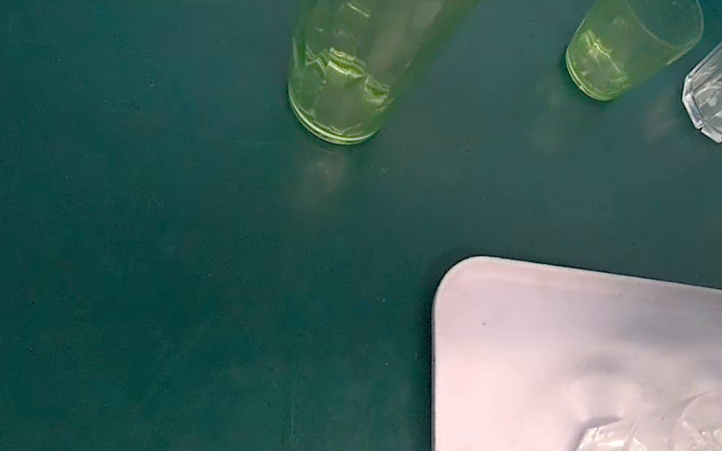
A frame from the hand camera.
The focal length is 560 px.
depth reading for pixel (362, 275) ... 31.7cm
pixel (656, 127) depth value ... 41.8cm
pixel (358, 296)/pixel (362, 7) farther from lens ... Pixel (358, 296)
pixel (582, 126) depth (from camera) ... 39.6cm
